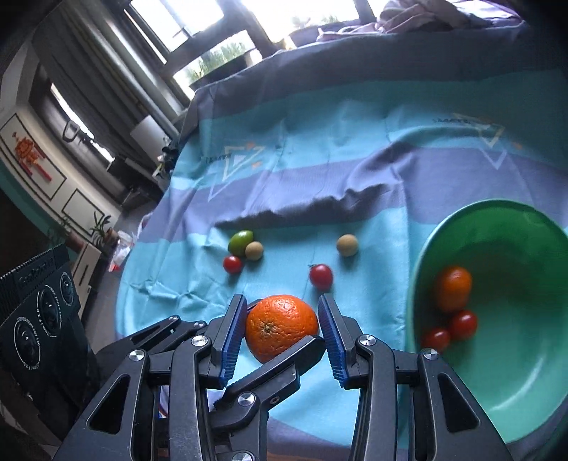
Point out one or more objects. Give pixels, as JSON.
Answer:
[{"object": "bowl", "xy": [497, 231]}]

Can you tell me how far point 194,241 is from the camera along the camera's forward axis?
1.206 ft

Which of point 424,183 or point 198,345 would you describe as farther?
point 424,183

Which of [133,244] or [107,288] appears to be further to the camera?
[107,288]

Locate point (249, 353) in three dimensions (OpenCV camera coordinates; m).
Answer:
(-0.040, 0.131, 0.235)

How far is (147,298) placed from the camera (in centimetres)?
38.2

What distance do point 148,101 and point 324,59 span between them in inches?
42.02

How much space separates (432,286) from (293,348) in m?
0.151

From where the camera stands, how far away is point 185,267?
14.62 inches

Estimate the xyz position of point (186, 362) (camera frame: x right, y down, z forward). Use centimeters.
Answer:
(-3.4, 4.1, 6.3)

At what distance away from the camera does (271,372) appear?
0.270ft

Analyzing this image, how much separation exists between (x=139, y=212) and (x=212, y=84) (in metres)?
1.794

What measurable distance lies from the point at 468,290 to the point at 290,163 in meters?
0.382

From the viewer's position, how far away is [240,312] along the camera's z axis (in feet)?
0.329

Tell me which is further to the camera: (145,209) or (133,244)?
(145,209)

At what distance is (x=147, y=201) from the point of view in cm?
190.3

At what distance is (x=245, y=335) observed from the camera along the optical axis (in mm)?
110

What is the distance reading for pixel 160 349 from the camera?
0.104 m
